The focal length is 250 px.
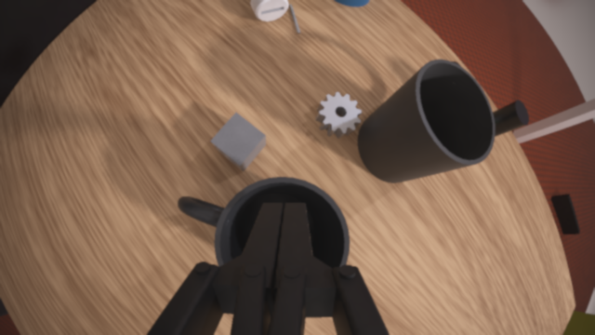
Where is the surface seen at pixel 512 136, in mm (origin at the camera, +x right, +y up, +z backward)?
(325, 47, -272)

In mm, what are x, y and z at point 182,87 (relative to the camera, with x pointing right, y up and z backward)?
(-115, 80, -221)

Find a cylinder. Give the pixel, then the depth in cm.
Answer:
(510,117), 18.5 cm

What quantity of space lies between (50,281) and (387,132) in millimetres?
390

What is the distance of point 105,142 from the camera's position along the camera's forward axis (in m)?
0.201

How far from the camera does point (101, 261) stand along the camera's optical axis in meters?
0.181

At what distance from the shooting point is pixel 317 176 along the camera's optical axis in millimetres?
223

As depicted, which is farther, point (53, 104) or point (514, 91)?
point (514, 91)

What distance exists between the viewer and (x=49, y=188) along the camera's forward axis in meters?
0.182

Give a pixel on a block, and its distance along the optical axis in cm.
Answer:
[239, 141], 18.8 cm

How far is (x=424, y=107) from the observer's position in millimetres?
208

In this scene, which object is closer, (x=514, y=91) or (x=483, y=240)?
(x=483, y=240)

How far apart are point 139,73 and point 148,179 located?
0.386 feet

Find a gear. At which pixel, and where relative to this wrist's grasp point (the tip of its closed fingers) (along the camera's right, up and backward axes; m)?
(342,111), offset (0.048, 0.075, -0.117)

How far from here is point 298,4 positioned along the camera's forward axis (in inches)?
10.09

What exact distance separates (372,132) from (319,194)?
9.6cm

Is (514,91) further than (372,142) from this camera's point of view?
Yes

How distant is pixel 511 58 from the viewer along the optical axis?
1583mm

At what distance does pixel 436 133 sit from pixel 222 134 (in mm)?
195

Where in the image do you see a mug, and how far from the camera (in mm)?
(322, 233), 181 mm

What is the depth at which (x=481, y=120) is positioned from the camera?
0.152m
